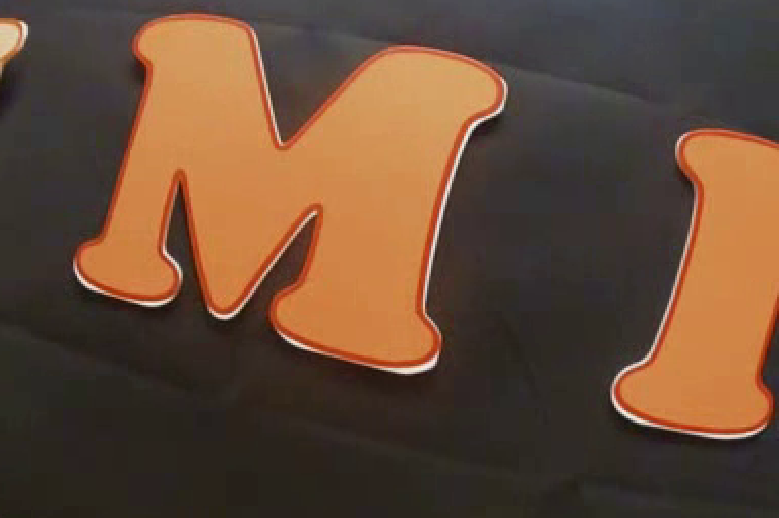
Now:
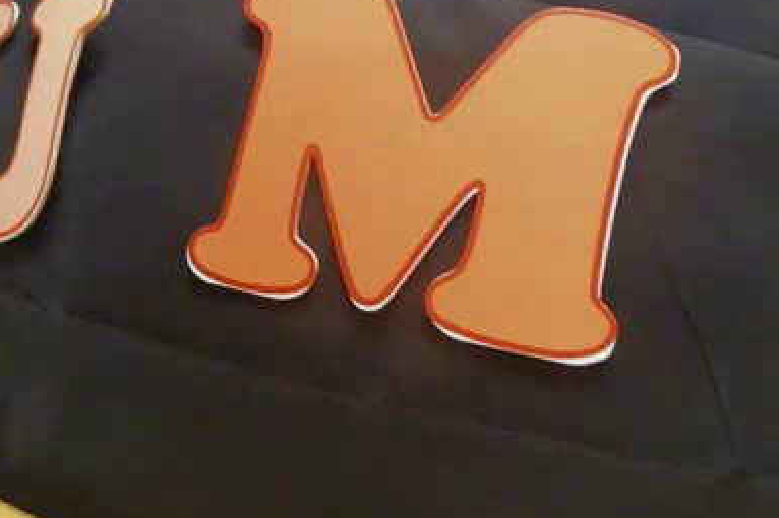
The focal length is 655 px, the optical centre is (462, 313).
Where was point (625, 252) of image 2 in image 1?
[448, 272]
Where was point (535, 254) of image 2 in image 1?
[366, 272]
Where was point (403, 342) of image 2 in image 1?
[254, 349]
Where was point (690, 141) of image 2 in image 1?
[518, 168]
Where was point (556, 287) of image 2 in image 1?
[384, 302]
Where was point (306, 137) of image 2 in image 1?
[175, 162]
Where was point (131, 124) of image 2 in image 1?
[36, 148]
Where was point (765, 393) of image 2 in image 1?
[591, 407]
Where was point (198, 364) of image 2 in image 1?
[81, 365]
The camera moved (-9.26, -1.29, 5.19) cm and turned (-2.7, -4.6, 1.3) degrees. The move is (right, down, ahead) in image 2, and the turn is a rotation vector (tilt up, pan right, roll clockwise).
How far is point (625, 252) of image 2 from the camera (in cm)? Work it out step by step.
Match in image 1: (448, 272)
Lens distortion: too large to triangulate
Depth by eye ≈ 48.9 cm
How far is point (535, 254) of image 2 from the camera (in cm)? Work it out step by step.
Match in image 1: (366, 272)
Lens distortion: too large to triangulate
Depth by eye ≈ 49.3 cm
